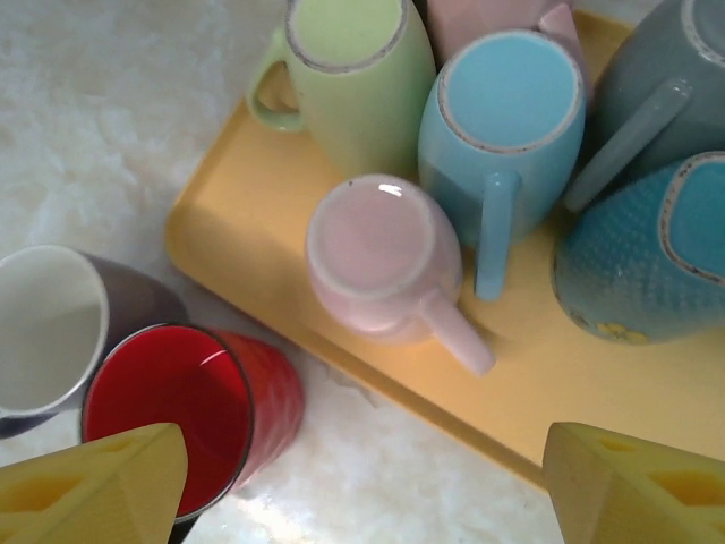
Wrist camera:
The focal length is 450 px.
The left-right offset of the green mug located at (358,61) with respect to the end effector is 0.2 centimeters to the left.
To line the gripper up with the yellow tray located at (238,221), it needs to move 8.5 centimeters to the left.
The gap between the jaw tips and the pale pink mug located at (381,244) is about 9.8 centimeters.
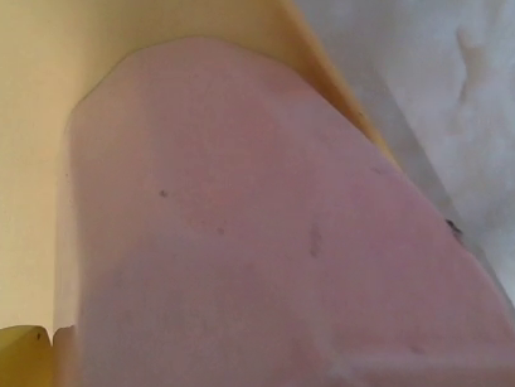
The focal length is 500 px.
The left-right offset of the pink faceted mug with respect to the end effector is 0.3 centimeters to the left.
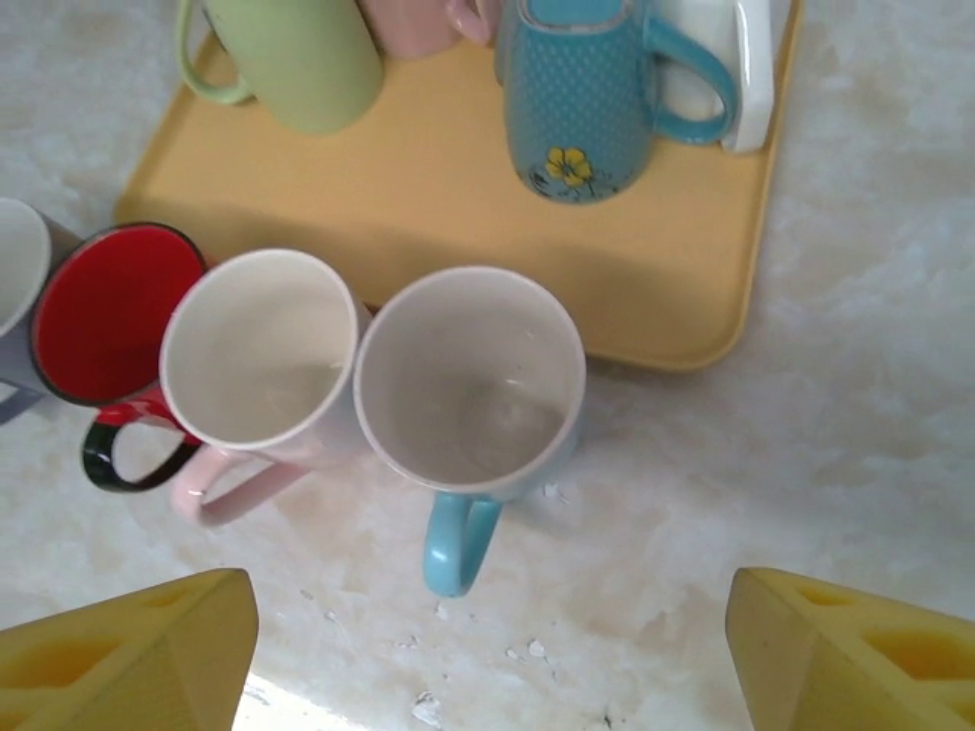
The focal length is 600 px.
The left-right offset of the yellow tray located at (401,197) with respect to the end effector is 5.1 centimeters to the left.
